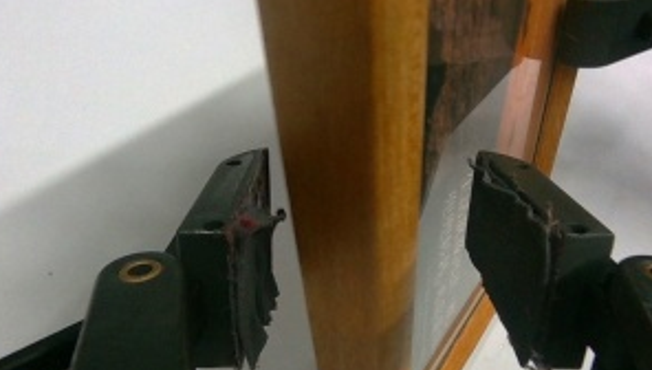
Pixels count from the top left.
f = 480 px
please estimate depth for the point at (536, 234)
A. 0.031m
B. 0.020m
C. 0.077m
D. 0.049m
C. 0.077m
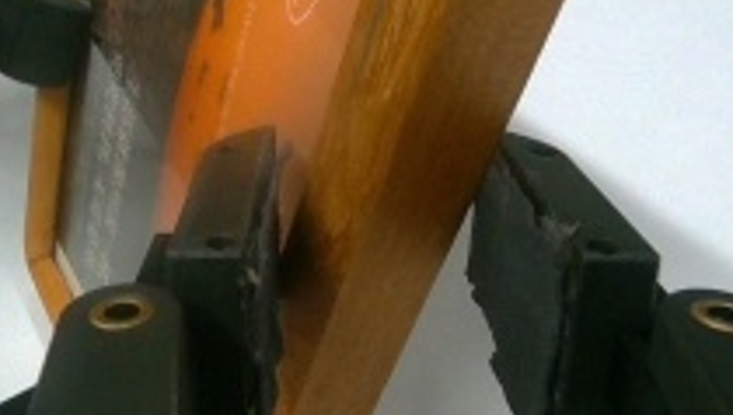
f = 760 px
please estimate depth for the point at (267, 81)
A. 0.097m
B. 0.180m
A. 0.097m
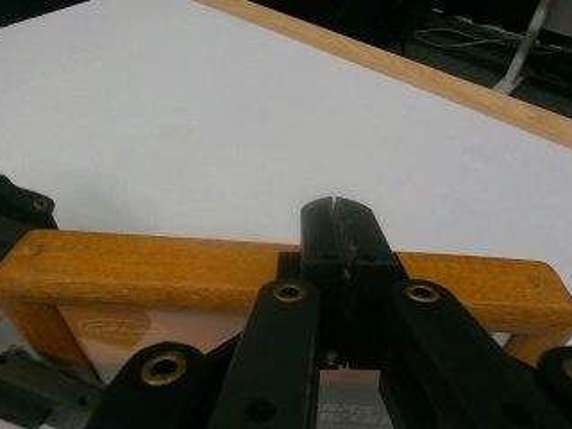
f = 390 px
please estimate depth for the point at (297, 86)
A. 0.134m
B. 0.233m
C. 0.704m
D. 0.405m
D. 0.405m
